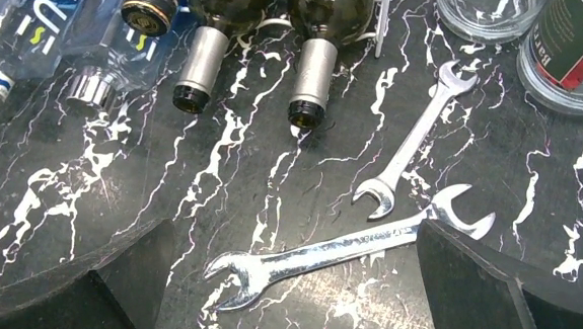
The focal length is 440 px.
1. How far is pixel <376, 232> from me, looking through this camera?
About 33.9 cm.
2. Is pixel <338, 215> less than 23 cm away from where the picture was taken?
No.
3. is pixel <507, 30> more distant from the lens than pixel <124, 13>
Yes.
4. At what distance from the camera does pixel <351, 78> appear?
About 40.1 cm.
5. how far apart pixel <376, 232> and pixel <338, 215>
About 3.3 cm.
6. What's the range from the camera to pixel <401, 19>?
About 42.5 cm.
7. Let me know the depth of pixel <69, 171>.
About 38.2 cm.
